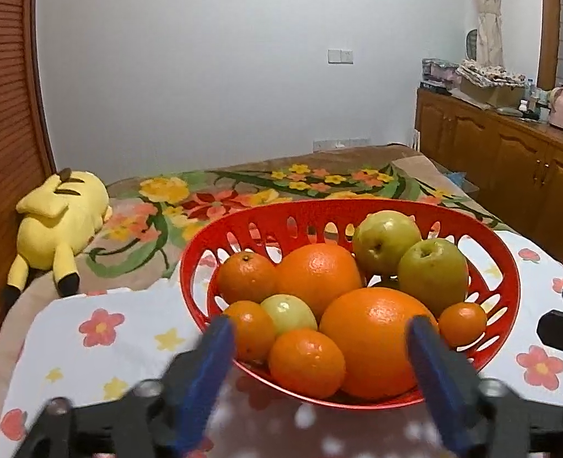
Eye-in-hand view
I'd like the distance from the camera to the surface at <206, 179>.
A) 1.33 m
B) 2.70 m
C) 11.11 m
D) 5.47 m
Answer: A) 1.33 m
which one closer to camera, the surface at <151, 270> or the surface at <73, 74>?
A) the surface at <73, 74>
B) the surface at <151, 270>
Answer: B) the surface at <151, 270>
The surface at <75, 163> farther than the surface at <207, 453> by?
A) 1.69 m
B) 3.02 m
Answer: A) 1.69 m
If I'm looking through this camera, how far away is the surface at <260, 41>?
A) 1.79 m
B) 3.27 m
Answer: A) 1.79 m
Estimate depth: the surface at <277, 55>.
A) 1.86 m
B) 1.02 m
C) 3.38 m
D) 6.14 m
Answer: A) 1.86 m
